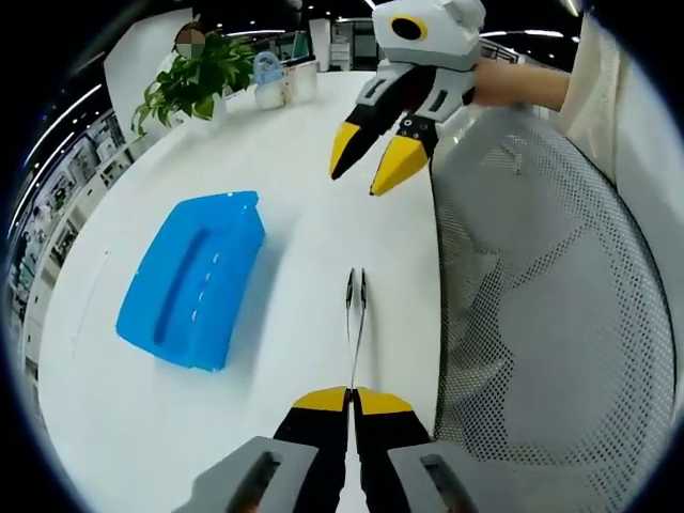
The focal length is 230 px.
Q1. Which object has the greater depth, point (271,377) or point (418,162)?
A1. point (271,377)

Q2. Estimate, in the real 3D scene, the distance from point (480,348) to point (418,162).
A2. 0.163 metres

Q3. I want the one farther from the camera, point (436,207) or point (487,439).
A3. point (436,207)

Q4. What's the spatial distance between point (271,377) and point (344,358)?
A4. 0.060 metres

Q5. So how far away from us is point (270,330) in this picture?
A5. 0.175 metres

